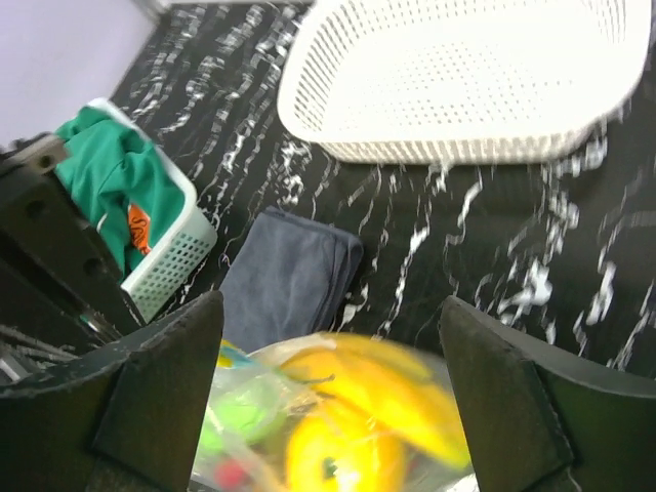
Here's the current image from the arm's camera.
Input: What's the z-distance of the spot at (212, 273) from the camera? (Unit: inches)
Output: about 21.1 in
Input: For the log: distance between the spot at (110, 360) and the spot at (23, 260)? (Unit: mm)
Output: about 95 mm
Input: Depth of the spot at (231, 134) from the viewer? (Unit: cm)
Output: about 62.2 cm
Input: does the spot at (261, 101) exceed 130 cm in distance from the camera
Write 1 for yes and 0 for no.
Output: 0
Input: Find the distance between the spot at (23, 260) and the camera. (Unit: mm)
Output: about 148 mm
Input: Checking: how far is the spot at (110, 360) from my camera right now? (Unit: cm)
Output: about 8.5 cm
